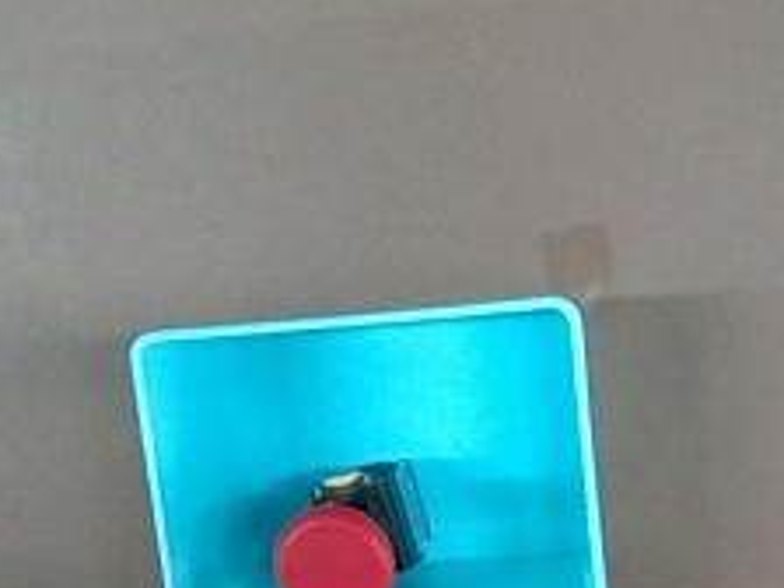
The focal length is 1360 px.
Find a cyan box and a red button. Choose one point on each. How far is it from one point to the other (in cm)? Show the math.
Cyan box: pixel (169, 509), depth ≈ 44.4 cm
Red button: pixel (337, 565), depth ≈ 43.2 cm
Gap across the image ≈ 5.9 cm
Depth gap = 44.4 - 43.2 = 1.2 cm
Distance = √(gap across the image² + depth gap²) = √(5.9² + 1.2²) = 6.0 cm
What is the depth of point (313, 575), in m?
0.43
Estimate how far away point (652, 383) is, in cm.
49.3
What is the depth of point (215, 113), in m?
0.49
